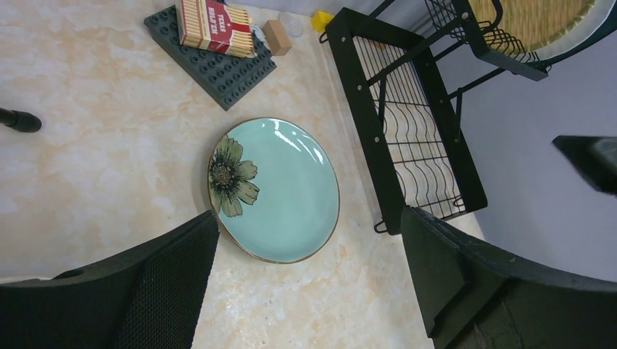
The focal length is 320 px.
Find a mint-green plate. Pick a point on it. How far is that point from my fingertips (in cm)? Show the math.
Where the fingertips would meet: at (313, 215), depth ≈ 14.9 cm
Mint-green plate: at (273, 185), depth ≈ 42.8 cm
Ahead = object depth − fingertip depth = 42.8 − 14.9 = 27.9 cm
Right of the fingertips ≈ -5.5 cm
Down from the fingertips ≈ -0.4 cm
Distance = √(ahead² + right² + down²) = √(27.9² + (-5.5)² + (-0.4)²) = 28.4 cm
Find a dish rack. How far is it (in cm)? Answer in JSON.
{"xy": [423, 171], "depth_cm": 63.3}
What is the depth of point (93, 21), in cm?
35.9
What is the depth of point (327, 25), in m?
0.576
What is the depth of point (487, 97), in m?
0.732
